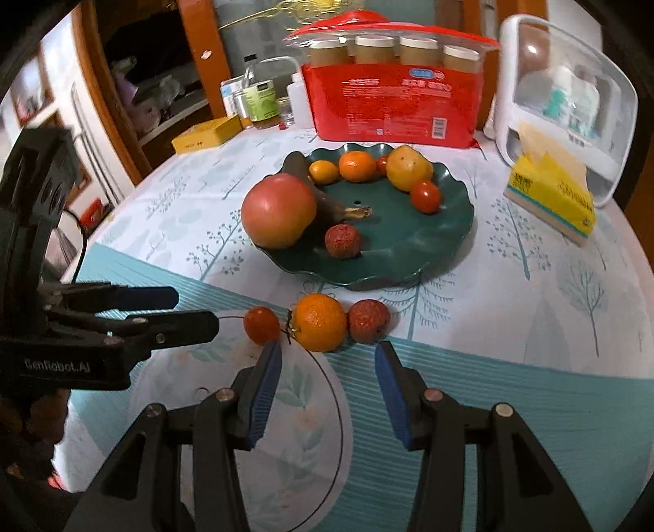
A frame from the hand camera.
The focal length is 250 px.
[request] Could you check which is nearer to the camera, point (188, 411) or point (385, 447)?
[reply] Point (188, 411).
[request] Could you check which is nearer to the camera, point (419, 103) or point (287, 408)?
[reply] Point (287, 408).
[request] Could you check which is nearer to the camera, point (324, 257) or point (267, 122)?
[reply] Point (324, 257).
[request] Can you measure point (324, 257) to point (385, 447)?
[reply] 16 cm.
